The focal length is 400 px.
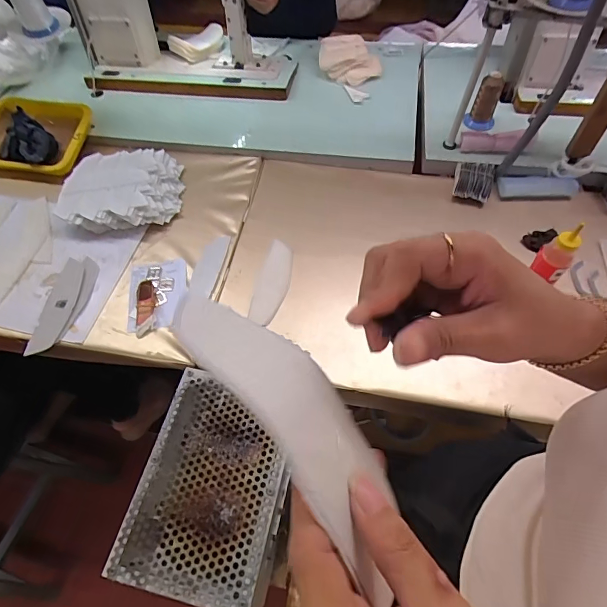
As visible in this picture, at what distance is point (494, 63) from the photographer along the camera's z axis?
45.13 inches

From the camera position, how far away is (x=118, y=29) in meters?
1.025

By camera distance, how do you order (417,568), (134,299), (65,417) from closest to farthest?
1. (417,568)
2. (134,299)
3. (65,417)

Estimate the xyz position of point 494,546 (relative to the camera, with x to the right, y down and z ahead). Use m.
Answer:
(0.153, 0.195, 0.323)

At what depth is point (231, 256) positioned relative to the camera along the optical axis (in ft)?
2.573

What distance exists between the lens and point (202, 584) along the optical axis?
0.519 metres

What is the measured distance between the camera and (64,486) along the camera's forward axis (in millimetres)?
1267

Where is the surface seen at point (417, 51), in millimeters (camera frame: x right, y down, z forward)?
(348, -772, 1233)

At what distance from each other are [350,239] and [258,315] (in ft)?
0.830

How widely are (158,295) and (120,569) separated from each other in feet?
1.399

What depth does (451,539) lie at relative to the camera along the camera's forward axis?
0.357 m

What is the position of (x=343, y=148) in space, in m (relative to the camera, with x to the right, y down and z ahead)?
(0.105, -0.405, 1.056)

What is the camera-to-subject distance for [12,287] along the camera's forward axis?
756 mm

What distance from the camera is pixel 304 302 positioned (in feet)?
2.337

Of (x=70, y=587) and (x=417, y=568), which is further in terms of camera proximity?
(x=70, y=587)

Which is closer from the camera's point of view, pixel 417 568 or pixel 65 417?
pixel 417 568

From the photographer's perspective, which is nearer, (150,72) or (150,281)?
(150,281)

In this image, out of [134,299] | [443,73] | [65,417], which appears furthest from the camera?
[65,417]

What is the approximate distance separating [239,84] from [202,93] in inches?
3.82

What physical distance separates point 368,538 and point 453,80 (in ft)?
3.881

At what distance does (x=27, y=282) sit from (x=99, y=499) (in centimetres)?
88.2

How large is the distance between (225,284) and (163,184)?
0.279m

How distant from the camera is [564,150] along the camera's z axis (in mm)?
862
